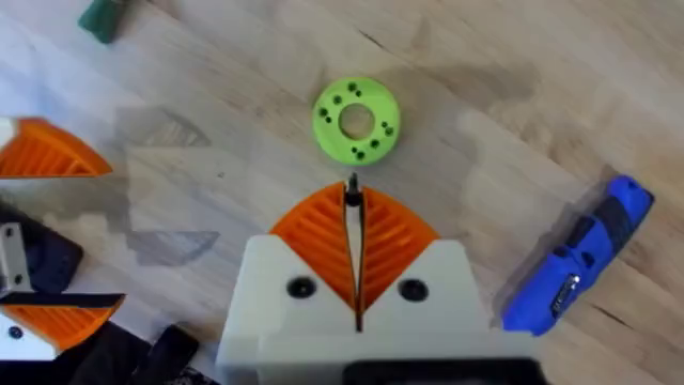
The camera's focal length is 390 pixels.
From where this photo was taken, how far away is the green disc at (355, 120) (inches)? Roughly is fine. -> 16 inches
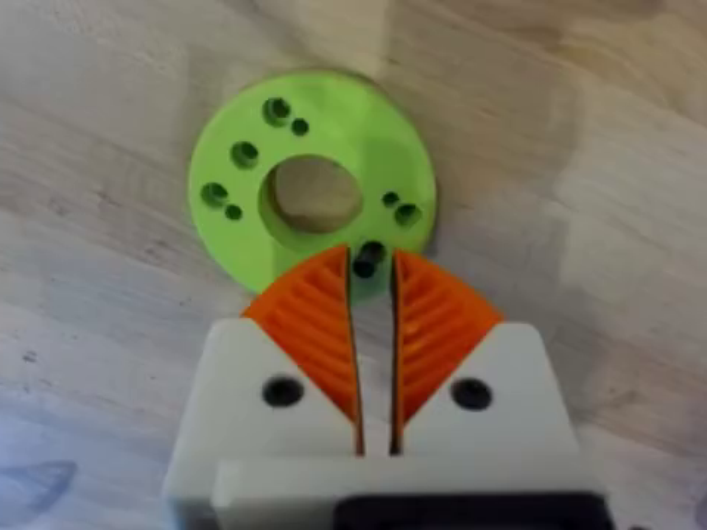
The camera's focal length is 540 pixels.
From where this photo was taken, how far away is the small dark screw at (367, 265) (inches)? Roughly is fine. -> 8 inches
